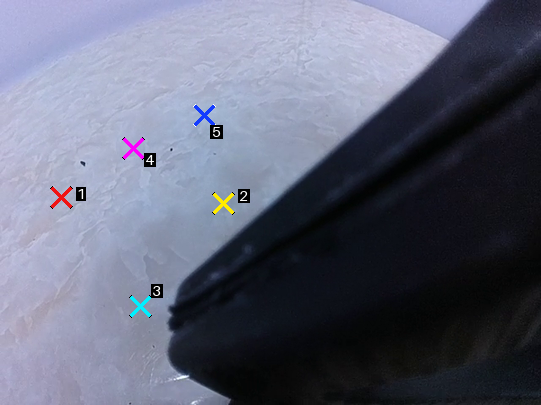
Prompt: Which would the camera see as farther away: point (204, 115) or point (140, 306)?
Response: point (204, 115)

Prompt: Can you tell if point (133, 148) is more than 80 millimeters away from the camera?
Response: yes

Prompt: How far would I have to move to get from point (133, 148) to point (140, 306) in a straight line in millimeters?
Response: 113

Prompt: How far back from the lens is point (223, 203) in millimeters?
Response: 165

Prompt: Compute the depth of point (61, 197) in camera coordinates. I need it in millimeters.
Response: 161

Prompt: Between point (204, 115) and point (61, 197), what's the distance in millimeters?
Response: 118

